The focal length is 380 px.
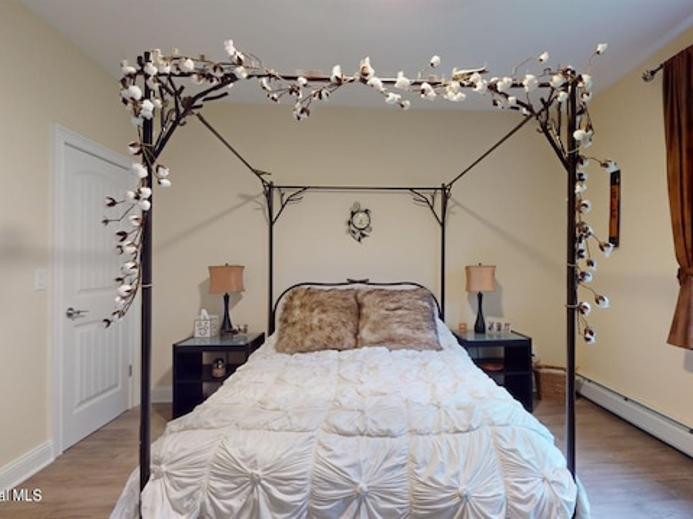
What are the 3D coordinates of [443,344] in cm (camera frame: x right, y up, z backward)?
(75, -65, -281)

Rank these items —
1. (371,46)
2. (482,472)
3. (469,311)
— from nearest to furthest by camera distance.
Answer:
(482,472) → (371,46) → (469,311)

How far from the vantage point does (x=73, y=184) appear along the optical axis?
2.72 metres

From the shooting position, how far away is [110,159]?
3.08 meters

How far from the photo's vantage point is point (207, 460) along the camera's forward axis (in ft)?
4.67

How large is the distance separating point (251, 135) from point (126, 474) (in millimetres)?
2749

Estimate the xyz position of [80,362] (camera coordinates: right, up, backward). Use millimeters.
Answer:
(-1829, -714, -2805)

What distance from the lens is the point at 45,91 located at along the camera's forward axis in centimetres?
251

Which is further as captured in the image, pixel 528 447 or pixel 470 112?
pixel 470 112

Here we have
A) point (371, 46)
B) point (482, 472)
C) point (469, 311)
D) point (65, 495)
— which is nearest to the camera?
point (482, 472)

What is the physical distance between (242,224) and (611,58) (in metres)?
3.26

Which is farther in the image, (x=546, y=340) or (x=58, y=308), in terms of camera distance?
(x=546, y=340)

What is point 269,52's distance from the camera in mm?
2714

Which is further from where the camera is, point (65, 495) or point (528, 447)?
point (65, 495)

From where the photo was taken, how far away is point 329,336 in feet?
9.32

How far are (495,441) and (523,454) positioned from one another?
0.33 ft

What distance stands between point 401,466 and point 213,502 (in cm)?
67

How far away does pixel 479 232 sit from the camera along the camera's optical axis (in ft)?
11.6

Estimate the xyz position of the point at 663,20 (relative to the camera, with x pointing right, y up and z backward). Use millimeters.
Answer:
(1956, 1471, -2146)

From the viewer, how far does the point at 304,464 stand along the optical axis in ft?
4.48

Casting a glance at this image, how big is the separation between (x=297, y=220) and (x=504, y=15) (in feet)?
7.39

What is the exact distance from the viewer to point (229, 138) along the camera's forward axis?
359cm

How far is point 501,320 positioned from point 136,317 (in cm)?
331
